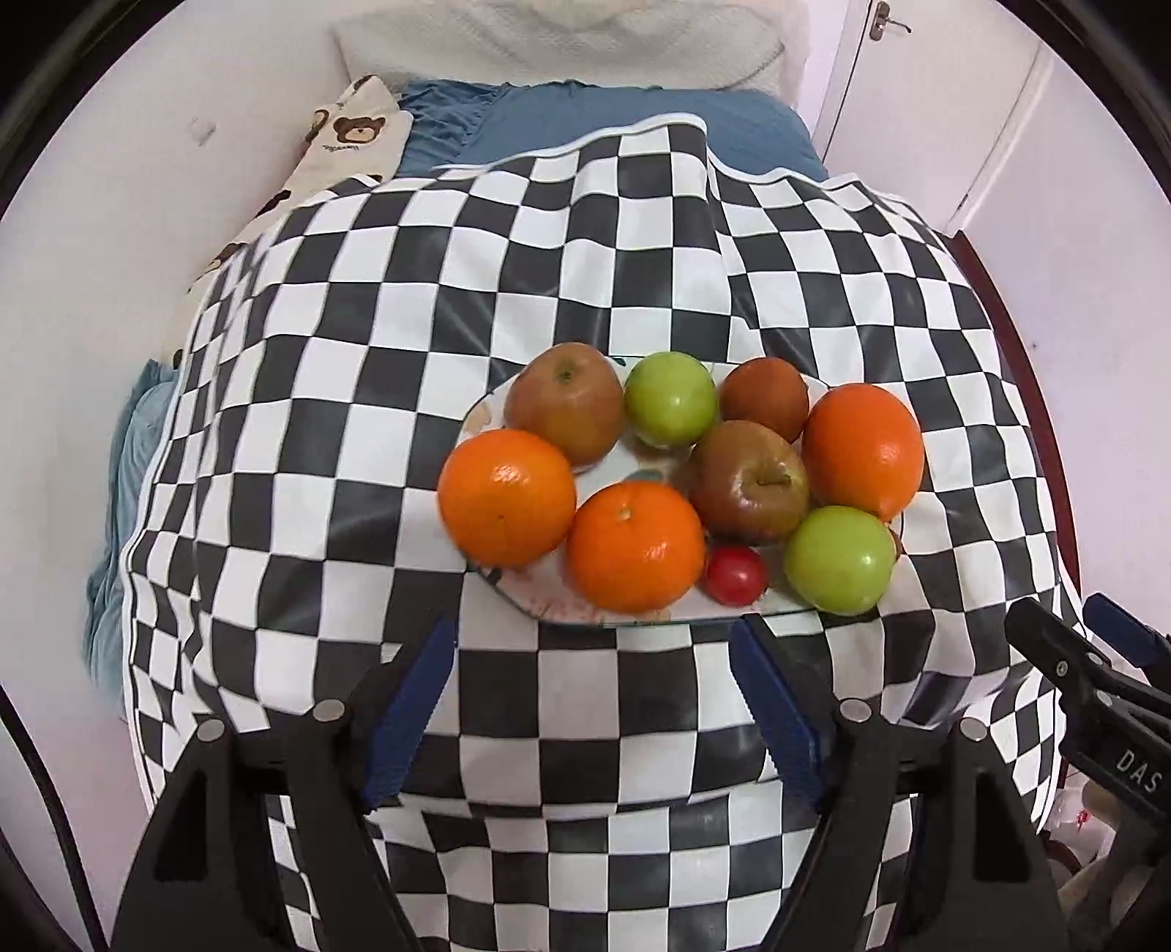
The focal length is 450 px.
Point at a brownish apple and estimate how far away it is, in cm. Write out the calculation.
Location: (567, 398)
Endpoints: (523, 370), (622, 431)
Size in pixels = sqrt((622 - 523)**2 + (431 - 370)**2) = 116 px
Physical size ~ 5.9 cm
Distance = focal length * physical size / size in pixels = 450 * 5.9 / 116 = 22.9 cm
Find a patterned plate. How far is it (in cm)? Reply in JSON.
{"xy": [539, 589], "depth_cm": 21.6}
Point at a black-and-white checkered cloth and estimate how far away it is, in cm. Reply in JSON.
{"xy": [595, 794], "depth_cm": 19.4}
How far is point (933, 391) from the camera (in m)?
0.255
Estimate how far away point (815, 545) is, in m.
0.196
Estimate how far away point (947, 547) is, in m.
0.225
